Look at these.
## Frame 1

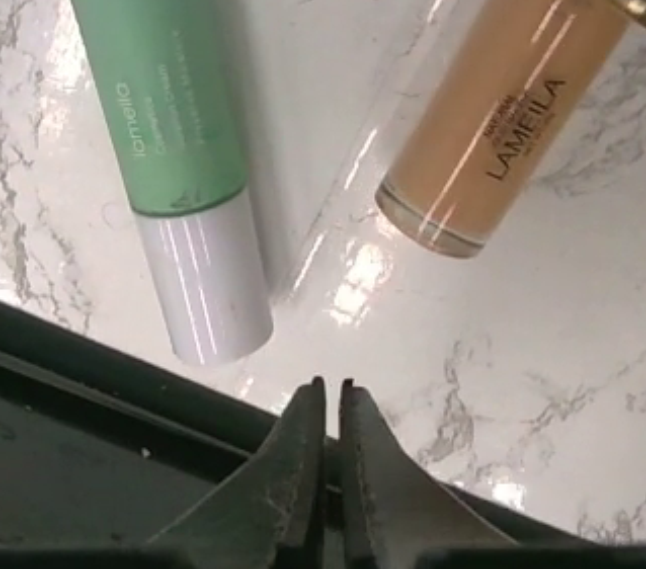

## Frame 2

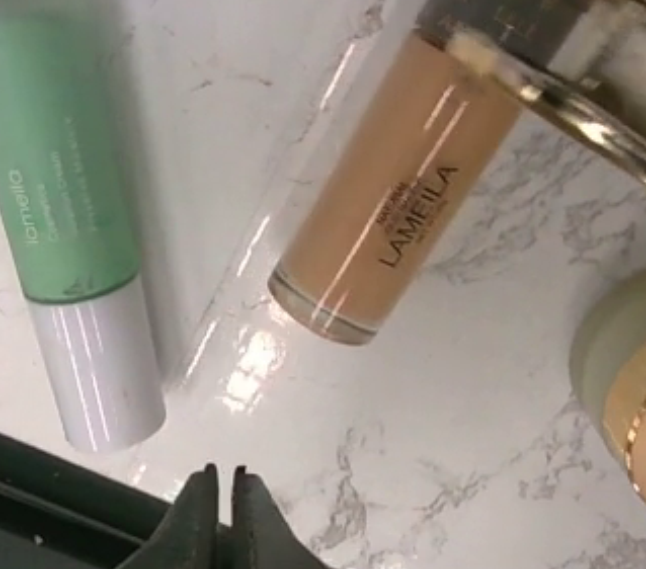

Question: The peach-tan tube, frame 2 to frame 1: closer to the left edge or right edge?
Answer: right edge

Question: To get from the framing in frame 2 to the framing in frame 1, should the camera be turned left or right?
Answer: left

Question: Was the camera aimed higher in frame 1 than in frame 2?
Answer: no

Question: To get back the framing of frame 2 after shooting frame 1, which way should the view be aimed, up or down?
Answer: up

